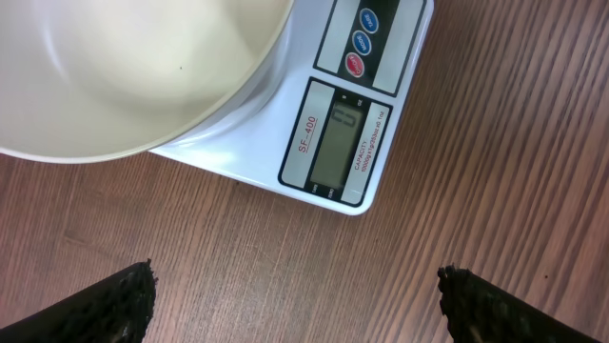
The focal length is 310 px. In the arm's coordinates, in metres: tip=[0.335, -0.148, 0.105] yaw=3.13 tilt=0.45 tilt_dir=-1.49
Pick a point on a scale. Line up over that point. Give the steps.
Scale: at (301, 143)
Where the gripper would land: (311, 220)
Offset right in the image ~ -0.007 m
Offset up in the image ~ 0.050 m
Image right, in the arm's axes = (cos(yaw), sin(yaw)) = (cos(3.13), sin(3.13)) = (-1.000, 0.012)
Image up, in the arm's axes = (-sin(yaw), cos(yaw)) = (-0.012, -1.000)
Move = offset right * image right + offset up * image up = -0.007 * (-1.000, 0.012) + 0.050 * (-0.012, -1.000) = (0.006, -0.050) m
Target = tip + move = (0.335, -0.148) + (0.006, -0.050) = (0.341, -0.198) m
Length of the move = sqrt(0.006**2 + (-0.050)**2) = 0.050 m
Lined up to begin with (within 0.02 m)? 0.050 >= 0.02, so no
